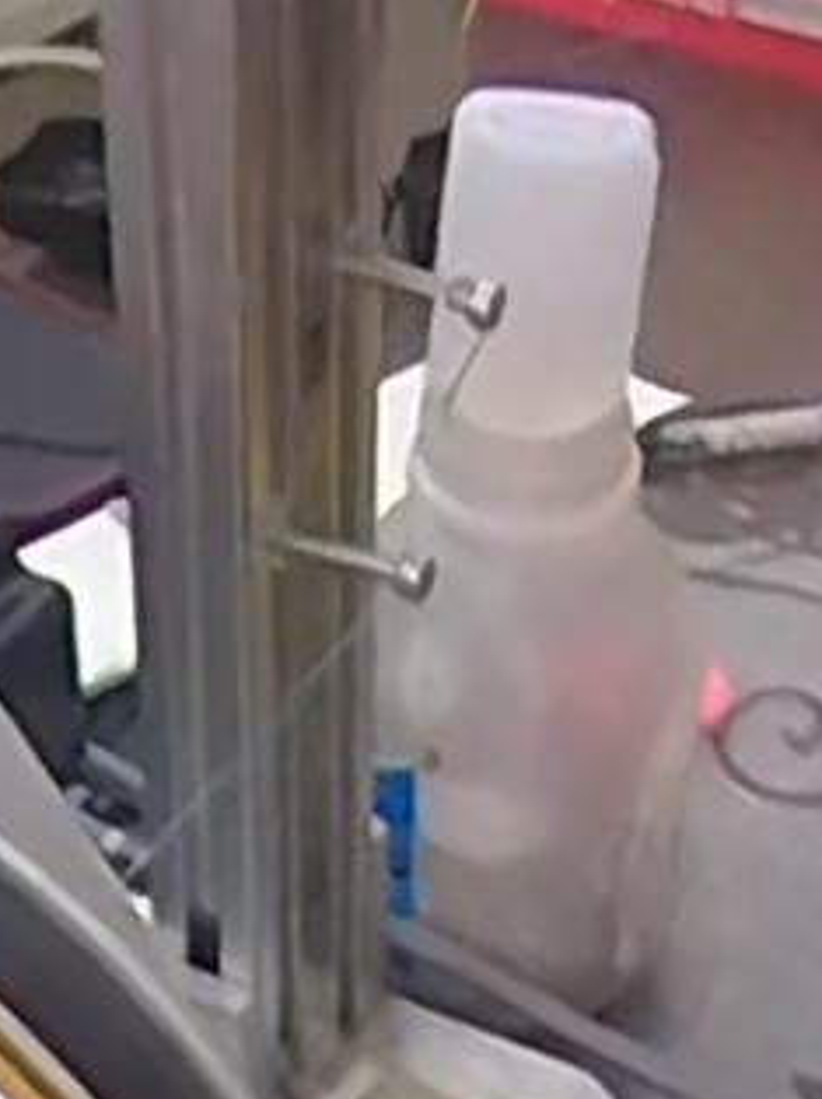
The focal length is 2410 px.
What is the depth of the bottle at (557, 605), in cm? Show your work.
Edge pixels: (540, 89), (540, 986)
Real span ≈ 15.9 cm
Apparent span = 986 - 89 = 897 px
Depth = focal length × real span / apparent span = 2410 × 15.9 / 897 = 42.7 cm
